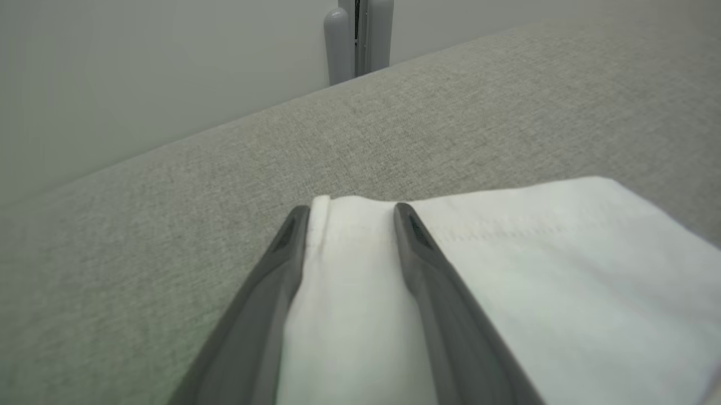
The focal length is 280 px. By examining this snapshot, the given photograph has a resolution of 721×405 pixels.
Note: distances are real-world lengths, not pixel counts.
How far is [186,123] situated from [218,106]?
0.057 metres

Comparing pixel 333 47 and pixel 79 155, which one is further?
pixel 333 47

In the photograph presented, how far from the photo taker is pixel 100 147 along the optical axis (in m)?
0.329

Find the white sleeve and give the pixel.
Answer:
[534, 270]

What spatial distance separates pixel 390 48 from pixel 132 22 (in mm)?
399

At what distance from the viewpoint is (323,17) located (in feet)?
1.324

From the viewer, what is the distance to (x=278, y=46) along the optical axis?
0.410 meters

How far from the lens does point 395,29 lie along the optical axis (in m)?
0.477

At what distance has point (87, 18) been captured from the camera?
0.245m

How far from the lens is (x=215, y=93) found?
1.374 feet

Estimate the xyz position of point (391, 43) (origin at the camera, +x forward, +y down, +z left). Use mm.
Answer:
(501, -315, -53)

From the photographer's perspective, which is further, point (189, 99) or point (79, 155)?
point (189, 99)

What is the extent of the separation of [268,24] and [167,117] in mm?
202

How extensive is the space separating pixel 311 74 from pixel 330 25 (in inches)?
3.37

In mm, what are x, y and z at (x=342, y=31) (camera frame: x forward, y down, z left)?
(432, -292, 33)

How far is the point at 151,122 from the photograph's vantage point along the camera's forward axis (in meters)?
0.378

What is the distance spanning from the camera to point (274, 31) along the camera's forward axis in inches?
15.38
